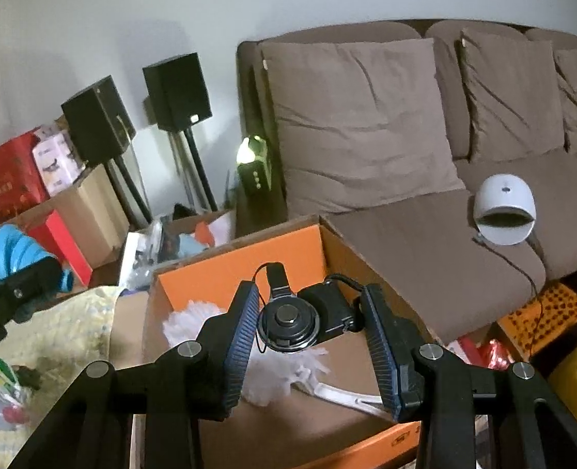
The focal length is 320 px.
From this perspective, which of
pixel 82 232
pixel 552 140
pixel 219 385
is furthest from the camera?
pixel 552 140

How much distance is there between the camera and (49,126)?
2.487 ft

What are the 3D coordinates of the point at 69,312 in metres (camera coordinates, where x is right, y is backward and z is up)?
(-0.385, -0.451, -0.144)

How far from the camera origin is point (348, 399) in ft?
0.92

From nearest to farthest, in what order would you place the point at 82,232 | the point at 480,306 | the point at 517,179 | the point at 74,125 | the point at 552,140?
the point at 480,306 → the point at 517,179 → the point at 74,125 → the point at 82,232 → the point at 552,140

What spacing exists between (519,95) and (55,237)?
1567 millimetres

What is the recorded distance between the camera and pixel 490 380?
0.07 metres

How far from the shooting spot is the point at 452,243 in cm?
67.5

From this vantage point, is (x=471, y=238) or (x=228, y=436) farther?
(x=471, y=238)

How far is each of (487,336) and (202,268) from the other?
0.73m

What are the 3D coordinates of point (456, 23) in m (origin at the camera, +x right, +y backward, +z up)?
(0.616, -0.862, 0.774)

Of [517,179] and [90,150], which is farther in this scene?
[90,150]

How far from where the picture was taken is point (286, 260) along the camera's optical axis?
441 millimetres

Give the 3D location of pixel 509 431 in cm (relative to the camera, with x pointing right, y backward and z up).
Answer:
(5.0, -5.0, -4.8)

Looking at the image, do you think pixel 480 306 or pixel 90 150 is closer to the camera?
pixel 480 306

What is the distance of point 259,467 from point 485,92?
3.858 feet

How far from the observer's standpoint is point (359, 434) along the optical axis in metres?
0.25

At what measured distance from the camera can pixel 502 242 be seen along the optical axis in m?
0.63

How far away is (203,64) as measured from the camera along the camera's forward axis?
0.98 m

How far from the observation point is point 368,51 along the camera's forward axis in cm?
82.2

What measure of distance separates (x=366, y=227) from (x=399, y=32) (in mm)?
677

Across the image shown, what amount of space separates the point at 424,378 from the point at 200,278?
376 millimetres
